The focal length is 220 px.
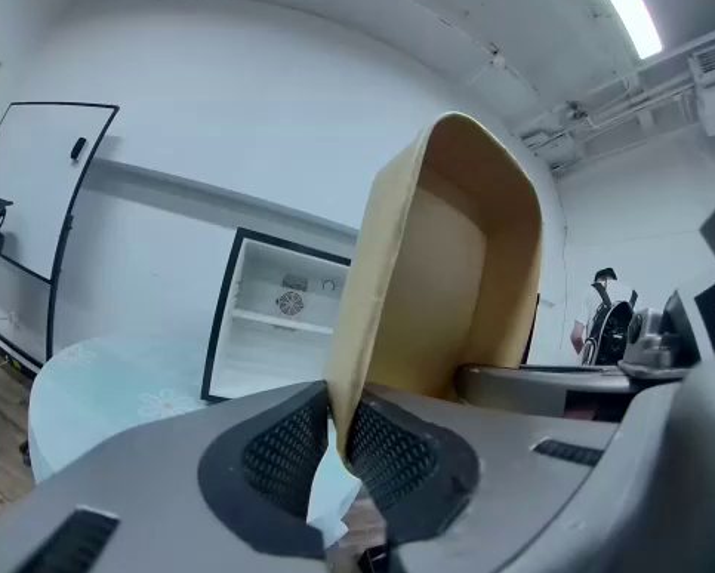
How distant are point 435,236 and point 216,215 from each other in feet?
3.900

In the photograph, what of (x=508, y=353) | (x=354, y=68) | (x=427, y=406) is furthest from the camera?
(x=354, y=68)

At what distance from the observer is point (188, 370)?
62.5 cm

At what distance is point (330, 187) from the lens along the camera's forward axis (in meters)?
1.071

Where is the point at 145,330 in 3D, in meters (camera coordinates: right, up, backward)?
(-1.048, -0.247, -0.842)

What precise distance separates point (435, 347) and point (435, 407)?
0.228 ft

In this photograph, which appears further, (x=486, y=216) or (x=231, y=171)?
(x=231, y=171)

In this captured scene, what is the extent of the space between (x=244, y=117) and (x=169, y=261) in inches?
33.13

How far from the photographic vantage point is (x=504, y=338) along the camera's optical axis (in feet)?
0.465

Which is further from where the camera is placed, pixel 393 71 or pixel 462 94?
pixel 462 94

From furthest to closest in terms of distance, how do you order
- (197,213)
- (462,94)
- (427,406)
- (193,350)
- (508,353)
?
(462,94), (197,213), (193,350), (508,353), (427,406)

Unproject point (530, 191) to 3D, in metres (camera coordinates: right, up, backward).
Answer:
(0.118, 0.061, -0.124)

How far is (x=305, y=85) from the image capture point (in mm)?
992

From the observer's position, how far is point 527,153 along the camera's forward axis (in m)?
1.830

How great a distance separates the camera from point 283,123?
37.78 inches

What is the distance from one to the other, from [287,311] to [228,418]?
2.363 feet

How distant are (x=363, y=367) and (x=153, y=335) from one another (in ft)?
4.240

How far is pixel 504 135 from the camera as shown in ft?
5.483

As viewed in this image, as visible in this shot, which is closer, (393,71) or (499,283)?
(499,283)

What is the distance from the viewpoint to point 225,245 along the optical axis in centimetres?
100.6

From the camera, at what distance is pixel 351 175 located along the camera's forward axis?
1.115 meters

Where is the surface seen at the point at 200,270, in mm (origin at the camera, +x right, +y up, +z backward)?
(-781, 71, -962)

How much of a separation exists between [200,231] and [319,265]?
0.781 metres
